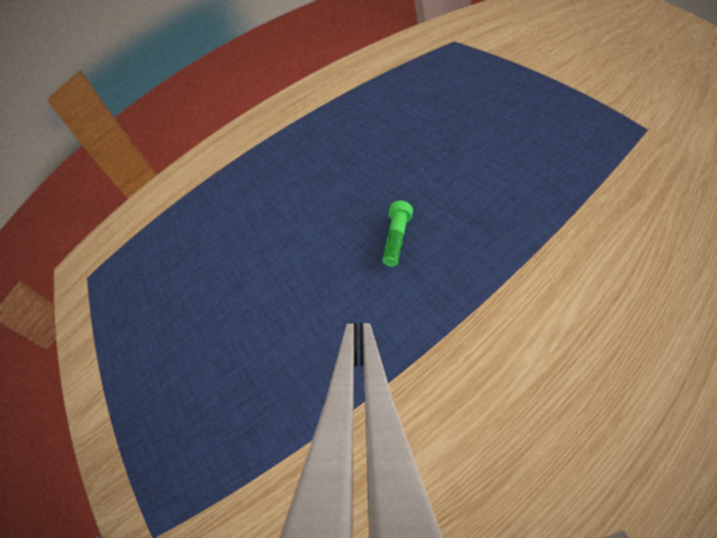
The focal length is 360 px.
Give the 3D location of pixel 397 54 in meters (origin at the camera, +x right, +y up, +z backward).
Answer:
(0.059, 0.320, -0.464)

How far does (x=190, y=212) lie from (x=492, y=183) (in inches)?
12.27

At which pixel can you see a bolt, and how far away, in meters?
(396, 231), 0.268 meters

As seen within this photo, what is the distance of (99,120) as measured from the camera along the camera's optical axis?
4.085 feet

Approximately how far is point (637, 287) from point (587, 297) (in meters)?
0.048

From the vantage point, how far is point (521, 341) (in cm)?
21.6

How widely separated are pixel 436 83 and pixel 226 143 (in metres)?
0.280

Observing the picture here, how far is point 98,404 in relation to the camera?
25.7cm

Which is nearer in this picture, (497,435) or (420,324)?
(497,435)

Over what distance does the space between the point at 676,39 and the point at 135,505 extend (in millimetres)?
1072

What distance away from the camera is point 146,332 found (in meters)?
0.288

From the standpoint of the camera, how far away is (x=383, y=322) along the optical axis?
24.6 cm

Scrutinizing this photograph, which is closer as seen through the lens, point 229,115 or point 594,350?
point 594,350

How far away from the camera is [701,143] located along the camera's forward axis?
26.4 cm

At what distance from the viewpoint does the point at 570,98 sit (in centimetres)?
33.9

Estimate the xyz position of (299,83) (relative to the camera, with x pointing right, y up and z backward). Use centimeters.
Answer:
(-8.7, 27.4, -47.2)

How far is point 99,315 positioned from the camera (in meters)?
0.315

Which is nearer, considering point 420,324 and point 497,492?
point 497,492
